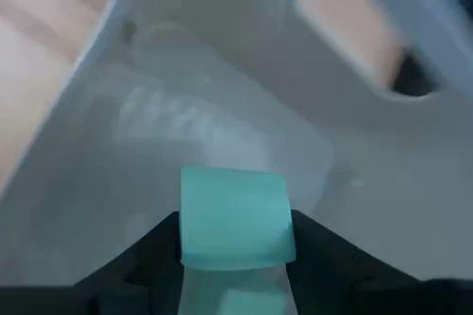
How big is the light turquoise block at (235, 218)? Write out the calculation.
Actual size ≈ 3.3 cm
Opposite edges: (180, 218), (290, 218)
Size in pixels = 290 - 180 = 110 px
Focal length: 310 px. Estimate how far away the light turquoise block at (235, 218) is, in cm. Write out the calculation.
Depth = focal length * actual size / size in pixels = 310 * 3.3 / 110 = 9.3 cm
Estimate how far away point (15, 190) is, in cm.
12.2
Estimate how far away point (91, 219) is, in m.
0.134
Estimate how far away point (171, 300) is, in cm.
8.9
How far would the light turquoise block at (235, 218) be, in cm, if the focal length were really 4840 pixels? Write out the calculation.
Depth = focal length * actual size / size in pixels = 4840 * 3.3 / 110 = 145.2 cm
